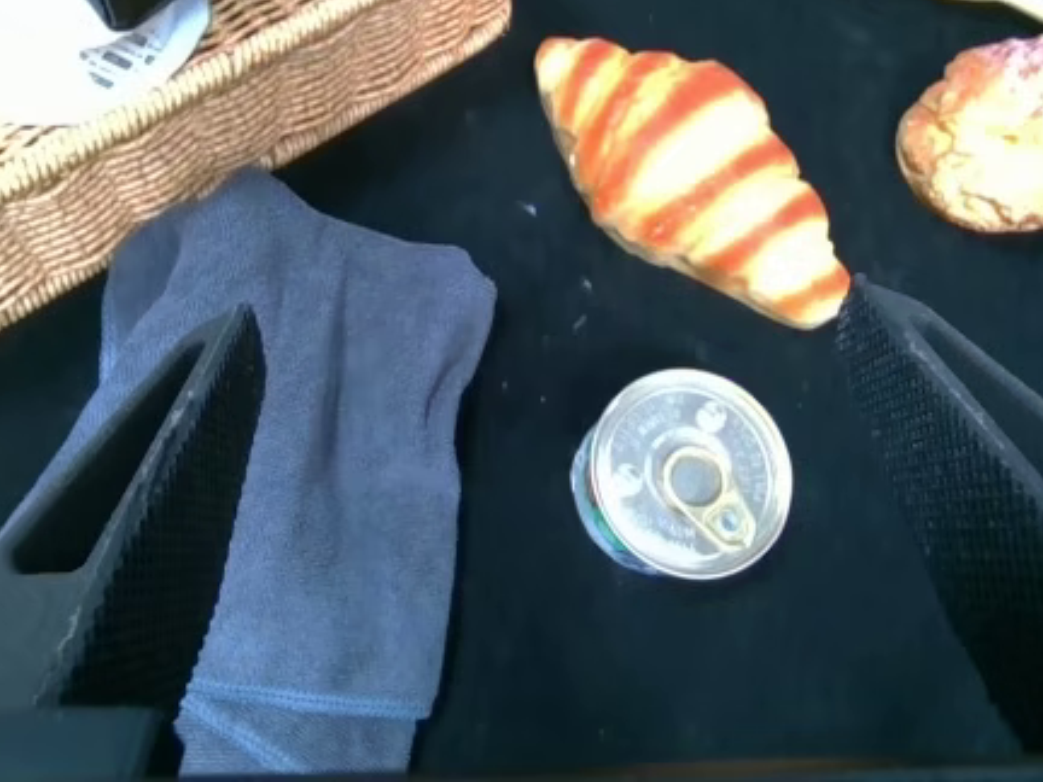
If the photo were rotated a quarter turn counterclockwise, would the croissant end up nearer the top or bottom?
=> top
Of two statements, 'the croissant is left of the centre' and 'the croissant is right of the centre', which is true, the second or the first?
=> the second
